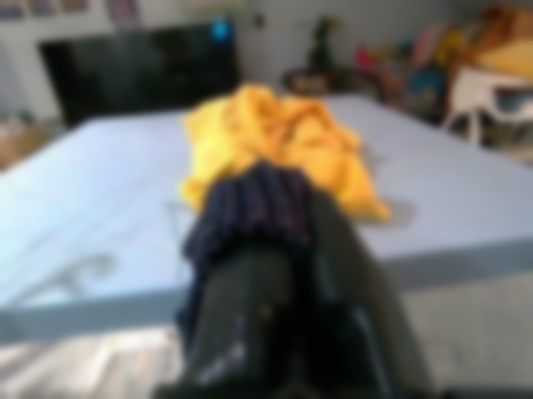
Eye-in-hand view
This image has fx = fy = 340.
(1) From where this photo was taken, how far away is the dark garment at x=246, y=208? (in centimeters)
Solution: 7.0
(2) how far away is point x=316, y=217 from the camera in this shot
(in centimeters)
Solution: 7.3
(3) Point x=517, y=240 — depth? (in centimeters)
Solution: 25.6
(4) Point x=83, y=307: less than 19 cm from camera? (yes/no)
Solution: No.
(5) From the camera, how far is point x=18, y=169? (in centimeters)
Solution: 59.3
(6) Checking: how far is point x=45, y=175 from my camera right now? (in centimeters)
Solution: 53.3
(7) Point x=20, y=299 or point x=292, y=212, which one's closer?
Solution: point x=292, y=212
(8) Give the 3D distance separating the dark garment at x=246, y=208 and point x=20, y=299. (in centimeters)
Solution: 26.7
